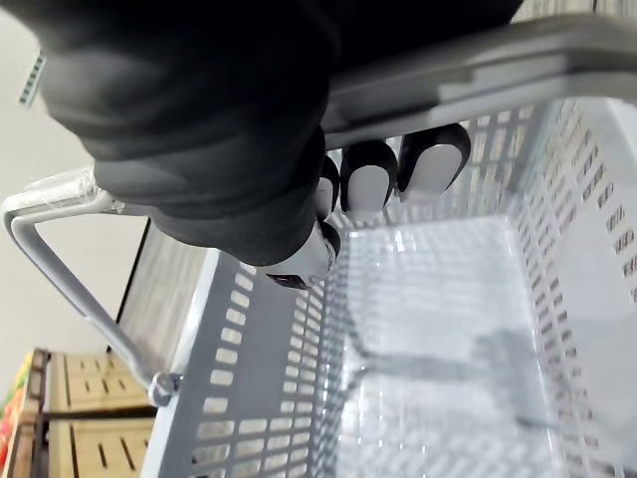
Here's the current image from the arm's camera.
<question>Compare the bare basket wall at x=250, y=399 with the point at x=311, y=459: which one is closer to the camera?</question>
<answer>the bare basket wall at x=250, y=399</answer>
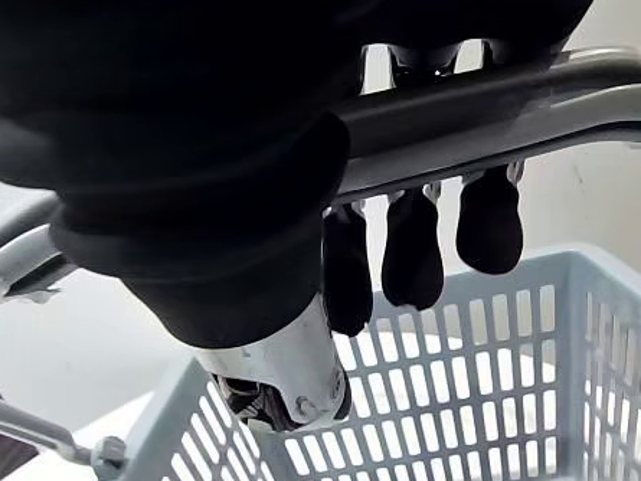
<question>Compare the handle bars at x=597, y=94 with the point at x=464, y=395: which one is closer to the camera?</question>
<answer>the handle bars at x=597, y=94</answer>
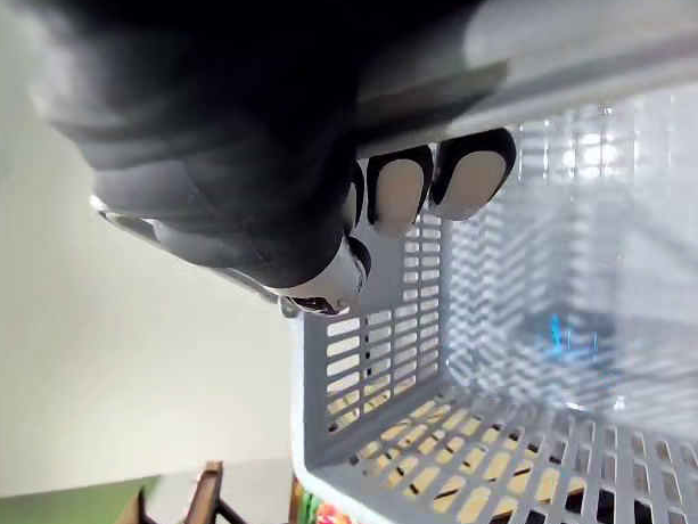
<question>Compare the point at x=358, y=448 with the point at x=402, y=158: which one is closer to the camera?</question>
<answer>the point at x=402, y=158</answer>
